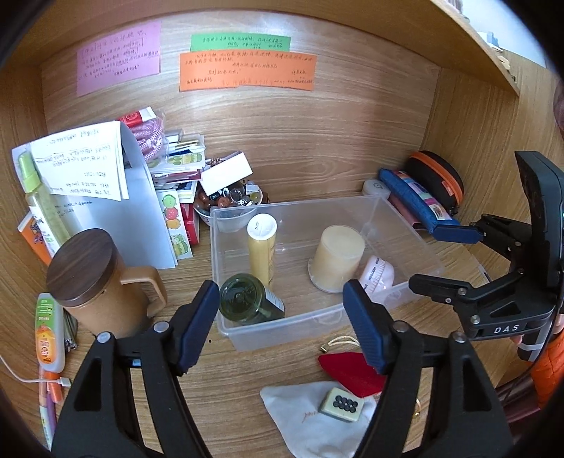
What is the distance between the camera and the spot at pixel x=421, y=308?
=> 24.9 centimeters
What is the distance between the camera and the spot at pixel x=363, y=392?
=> 13.6 centimeters
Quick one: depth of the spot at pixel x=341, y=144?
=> 38.6 centimeters
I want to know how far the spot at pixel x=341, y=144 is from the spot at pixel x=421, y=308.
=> 32.2 centimeters
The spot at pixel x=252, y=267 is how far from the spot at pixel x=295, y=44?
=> 32.3 centimeters
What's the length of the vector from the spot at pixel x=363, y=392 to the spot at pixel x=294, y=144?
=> 36.9 centimeters
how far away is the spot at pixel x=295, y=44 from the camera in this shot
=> 23.9 centimeters
